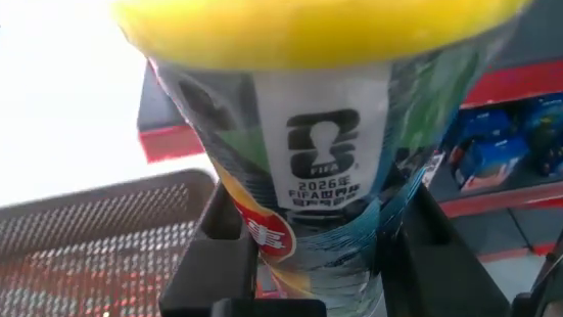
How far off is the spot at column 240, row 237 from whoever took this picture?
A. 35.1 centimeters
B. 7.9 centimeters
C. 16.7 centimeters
B
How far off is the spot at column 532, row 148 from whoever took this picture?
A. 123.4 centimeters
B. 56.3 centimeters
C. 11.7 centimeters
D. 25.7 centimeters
B
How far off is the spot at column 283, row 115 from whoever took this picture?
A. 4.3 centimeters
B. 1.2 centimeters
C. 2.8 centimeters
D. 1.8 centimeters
A
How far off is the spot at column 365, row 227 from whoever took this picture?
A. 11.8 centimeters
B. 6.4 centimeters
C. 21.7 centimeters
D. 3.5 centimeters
B
